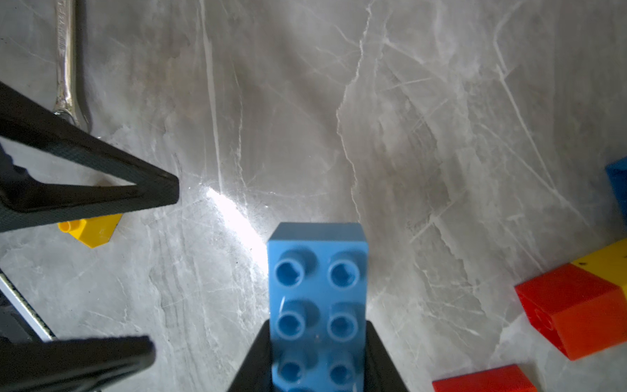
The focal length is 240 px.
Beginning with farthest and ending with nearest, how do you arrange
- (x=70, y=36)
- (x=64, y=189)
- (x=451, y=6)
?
1. (x=70, y=36)
2. (x=451, y=6)
3. (x=64, y=189)

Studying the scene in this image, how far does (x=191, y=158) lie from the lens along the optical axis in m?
0.18

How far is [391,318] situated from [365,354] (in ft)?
0.38

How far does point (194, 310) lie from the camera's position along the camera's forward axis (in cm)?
19.8

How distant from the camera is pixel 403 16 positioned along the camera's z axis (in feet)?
0.49

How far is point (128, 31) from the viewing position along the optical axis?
0.17m

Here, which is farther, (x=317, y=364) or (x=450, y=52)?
(x=450, y=52)

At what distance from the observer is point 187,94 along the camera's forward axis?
0.17 m

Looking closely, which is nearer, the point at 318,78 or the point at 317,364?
the point at 317,364

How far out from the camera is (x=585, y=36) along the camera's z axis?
13.9 centimetres

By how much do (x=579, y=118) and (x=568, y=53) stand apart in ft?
0.12

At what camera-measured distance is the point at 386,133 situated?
0.16 m

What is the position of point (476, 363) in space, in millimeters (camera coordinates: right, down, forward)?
(126, 121, 177)

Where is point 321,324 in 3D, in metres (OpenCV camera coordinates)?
(0.003, 0.038, 0.075)

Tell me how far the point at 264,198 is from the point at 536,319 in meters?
0.21

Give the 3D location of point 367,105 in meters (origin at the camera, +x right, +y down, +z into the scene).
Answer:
(0.036, -0.056, 0.158)

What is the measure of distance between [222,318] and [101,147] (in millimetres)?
153

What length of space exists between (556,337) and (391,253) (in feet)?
0.34

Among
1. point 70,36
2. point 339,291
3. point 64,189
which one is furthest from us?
point 70,36

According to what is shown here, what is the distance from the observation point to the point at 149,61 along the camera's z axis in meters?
0.17

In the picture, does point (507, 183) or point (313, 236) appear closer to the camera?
point (313, 236)

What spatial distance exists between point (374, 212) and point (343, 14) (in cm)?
12.3

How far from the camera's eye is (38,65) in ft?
0.59
